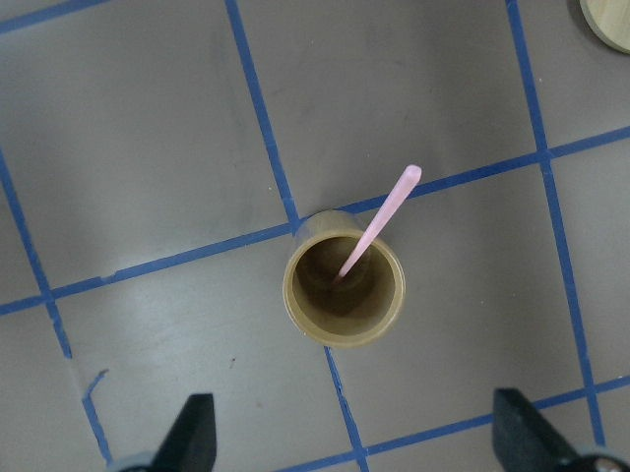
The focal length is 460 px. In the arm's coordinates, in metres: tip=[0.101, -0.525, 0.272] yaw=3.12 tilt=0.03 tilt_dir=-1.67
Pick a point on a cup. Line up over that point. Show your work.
Cup: pixel (350, 312)
Where the gripper would land: (330, 277)
Error right in the picture ≈ 0.014 m
Error up in the picture ≈ -0.020 m
Picture right, in the arm's axes = (cos(yaw), sin(yaw)) = (cos(3.12), sin(3.12)) = (-1.000, 0.022)
Picture up, in the arm's axes = (-sin(yaw), cos(yaw)) = (-0.022, -1.000)
Move = error right · picture right + error up · picture up = 0.014 · (-1.000, 0.022) + (-0.020) · (-0.022, -1.000) = (-0.014, 0.020) m
Goal = tip + move = (0.101, -0.525) + (-0.014, 0.020) = (0.087, -0.505) m
Length of the move = √((-0.014)² + 0.020²) = 0.024 m
Lined up before moving (within 0.02 m)? 0.024 ≥ 0.02, so no
